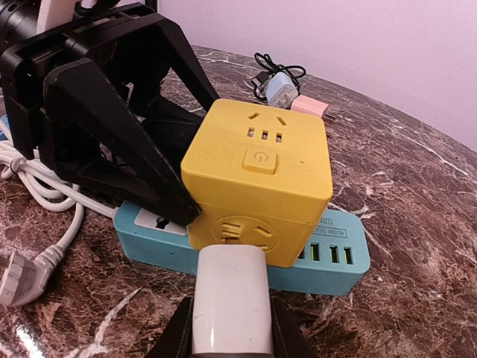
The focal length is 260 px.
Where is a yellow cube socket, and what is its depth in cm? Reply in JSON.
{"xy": [256, 165], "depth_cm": 9.3}
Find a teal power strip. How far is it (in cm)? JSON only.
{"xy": [333, 261], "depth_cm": 13.2}
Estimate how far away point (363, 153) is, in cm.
28.3
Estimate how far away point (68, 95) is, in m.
0.072
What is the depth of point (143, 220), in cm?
14.1
